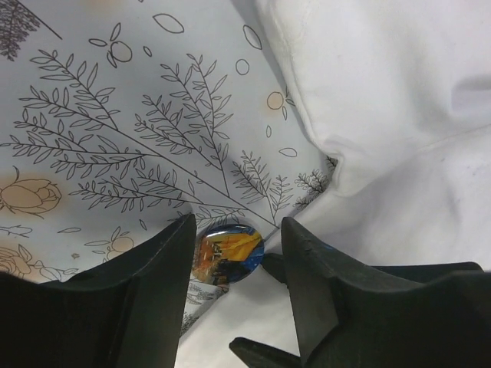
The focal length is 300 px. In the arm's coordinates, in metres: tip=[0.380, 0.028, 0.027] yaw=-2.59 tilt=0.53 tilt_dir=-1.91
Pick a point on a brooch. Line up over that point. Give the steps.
Brooch: pixel (228, 254)
Going straight down, the gripper lands at: (228, 211)
Error right in the picture ~ -0.003 m
Error up in the picture ~ -0.025 m
Picture right, in the arm's axes = (cos(yaw), sin(yaw)) = (cos(-2.59), sin(-2.59)) = (-0.852, -0.524)
Picture up, in the arm's axes = (-sin(yaw), cos(yaw)) = (0.524, -0.852)
Move = error right * picture right + error up * picture up = -0.003 * (-0.852, -0.524) + (-0.025) * (0.524, -0.852) = (-0.011, 0.023) m
New position = tip + move = (0.380, 0.028) + (-0.011, 0.023) = (0.369, 0.051) m
Distance to move = sqrt((-0.011)**2 + 0.023**2) = 0.025 m
Already lined up (within 0.02 m)? 0.025 >= 0.02, so no
